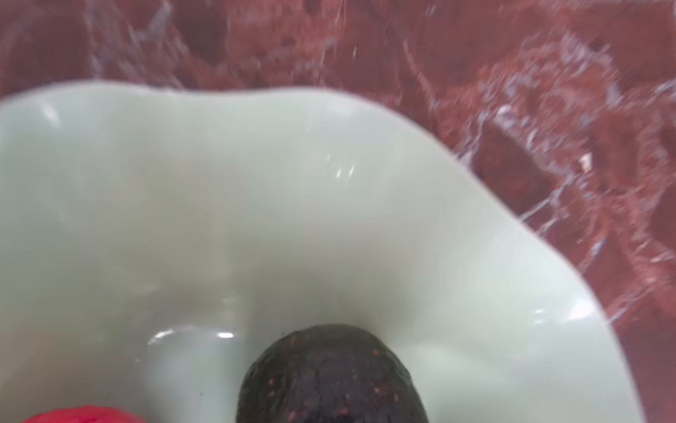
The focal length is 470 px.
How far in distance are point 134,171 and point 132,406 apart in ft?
0.258

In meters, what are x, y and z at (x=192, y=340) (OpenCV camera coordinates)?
(-0.048, 0.040, 0.152)

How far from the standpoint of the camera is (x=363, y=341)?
0.122 meters

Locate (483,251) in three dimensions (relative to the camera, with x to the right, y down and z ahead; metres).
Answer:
(0.038, 0.010, 0.122)

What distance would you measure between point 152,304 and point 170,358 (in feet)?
0.066

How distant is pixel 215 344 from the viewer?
0.154 meters

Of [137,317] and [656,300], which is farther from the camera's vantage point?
[656,300]

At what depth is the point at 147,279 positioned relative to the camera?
0.442 ft

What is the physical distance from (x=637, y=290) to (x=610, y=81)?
83mm

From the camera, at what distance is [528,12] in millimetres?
203

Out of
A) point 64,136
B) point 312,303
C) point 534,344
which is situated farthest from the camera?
point 312,303

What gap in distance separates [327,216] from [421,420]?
57mm

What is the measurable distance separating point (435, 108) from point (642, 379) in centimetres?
13.6

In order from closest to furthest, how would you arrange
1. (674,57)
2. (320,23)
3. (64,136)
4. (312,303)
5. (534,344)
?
(64,136)
(534,344)
(312,303)
(320,23)
(674,57)

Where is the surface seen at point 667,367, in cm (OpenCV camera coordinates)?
(14.0, 6.2, 19.1)

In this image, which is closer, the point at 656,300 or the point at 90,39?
the point at 90,39

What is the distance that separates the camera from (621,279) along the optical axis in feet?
0.633

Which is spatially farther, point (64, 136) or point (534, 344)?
point (534, 344)

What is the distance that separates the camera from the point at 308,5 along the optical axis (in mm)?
186

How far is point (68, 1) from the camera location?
6.76 inches

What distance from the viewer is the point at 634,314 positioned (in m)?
0.192

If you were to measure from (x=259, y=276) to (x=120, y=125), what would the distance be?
58mm

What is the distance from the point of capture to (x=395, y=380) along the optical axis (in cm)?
11.8
